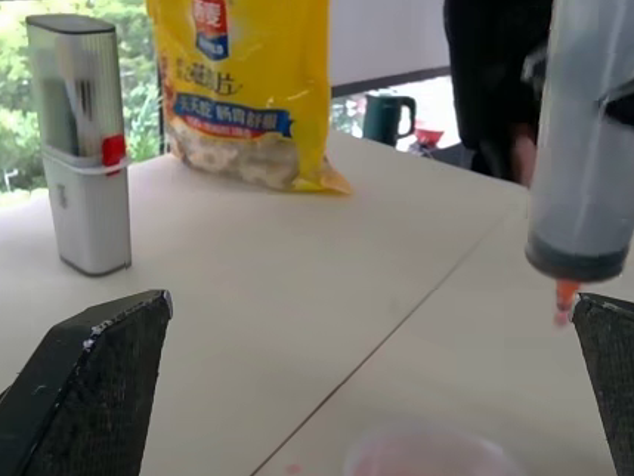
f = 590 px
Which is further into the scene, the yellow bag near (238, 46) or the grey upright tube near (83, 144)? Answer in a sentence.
Of the yellow bag near (238, 46) and the grey upright tube near (83, 144), the more remote from the camera is the yellow bag.
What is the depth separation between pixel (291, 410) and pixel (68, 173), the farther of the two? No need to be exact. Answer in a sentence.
The camera's distance to pixel (68, 173) is greater than its distance to pixel (291, 410) by 8 centimeters.
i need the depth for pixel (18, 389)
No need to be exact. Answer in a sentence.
From where the picture was taken, pixel (18, 389) is about 7 centimeters away.
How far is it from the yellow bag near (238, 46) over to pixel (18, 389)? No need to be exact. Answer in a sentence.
The segment joining the yellow bag near (238, 46) and pixel (18, 389) has a length of 56 centimeters.
